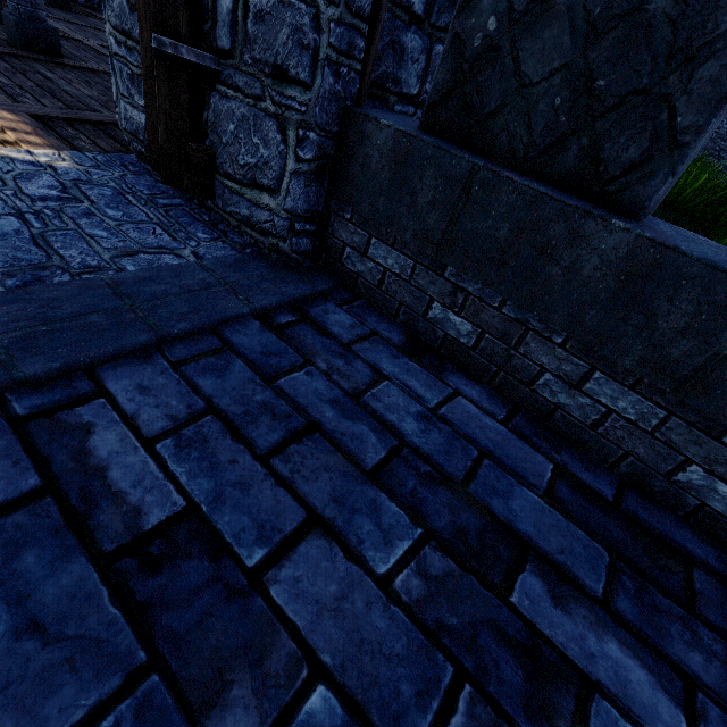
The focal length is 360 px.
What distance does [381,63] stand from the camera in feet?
8.09

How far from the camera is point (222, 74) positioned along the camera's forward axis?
7.47 ft

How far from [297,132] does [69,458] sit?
78.4 inches

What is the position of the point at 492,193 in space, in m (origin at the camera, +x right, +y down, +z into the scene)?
(0.65, -0.86, 1.84)

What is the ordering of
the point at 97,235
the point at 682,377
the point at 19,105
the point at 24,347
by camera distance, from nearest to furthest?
1. the point at 24,347
2. the point at 682,377
3. the point at 97,235
4. the point at 19,105

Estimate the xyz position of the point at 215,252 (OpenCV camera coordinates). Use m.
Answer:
(-1.01, -0.75, 2.47)

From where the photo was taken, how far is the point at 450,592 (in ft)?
4.10

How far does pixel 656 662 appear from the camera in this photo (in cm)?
127

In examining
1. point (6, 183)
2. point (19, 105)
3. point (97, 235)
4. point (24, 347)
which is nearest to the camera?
point (24, 347)

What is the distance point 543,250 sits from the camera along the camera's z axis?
178 cm

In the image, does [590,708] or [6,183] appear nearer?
[590,708]

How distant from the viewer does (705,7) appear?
139cm

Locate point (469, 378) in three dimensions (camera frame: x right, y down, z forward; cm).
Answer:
(65, 9, 224)

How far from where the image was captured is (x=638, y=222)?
5.78 feet

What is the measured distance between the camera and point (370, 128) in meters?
2.12

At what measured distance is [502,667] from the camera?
44.4 inches

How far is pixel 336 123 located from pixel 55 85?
192 inches

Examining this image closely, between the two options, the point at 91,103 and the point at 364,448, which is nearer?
the point at 364,448

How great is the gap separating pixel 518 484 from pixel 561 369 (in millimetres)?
676

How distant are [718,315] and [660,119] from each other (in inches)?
34.6

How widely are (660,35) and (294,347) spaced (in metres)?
2.10

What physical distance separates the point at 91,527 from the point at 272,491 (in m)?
0.55

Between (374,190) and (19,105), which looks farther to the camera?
(19,105)
